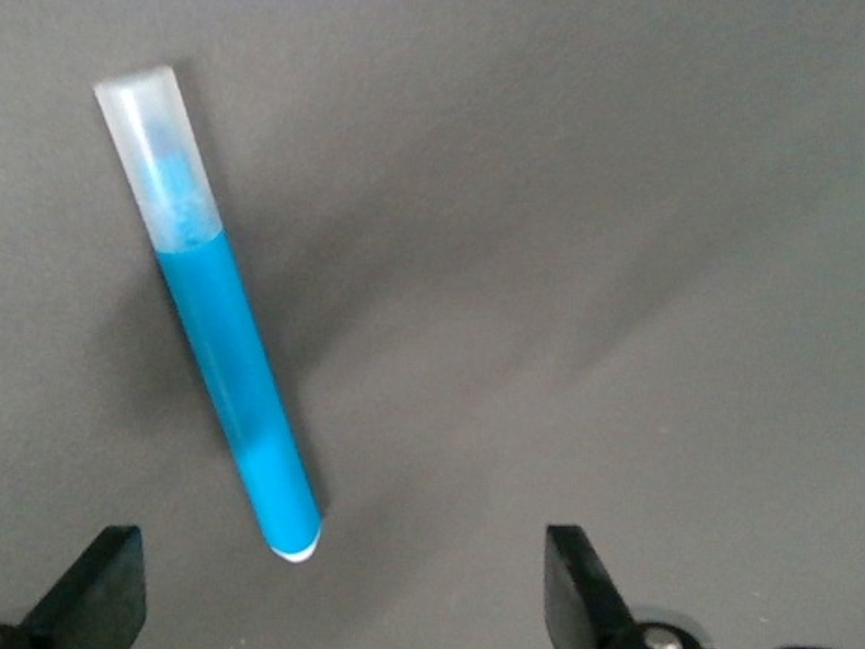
What's the actual width across the blue marker?
around 1.5 cm
camera to the blue marker distance pls
around 14.5 cm
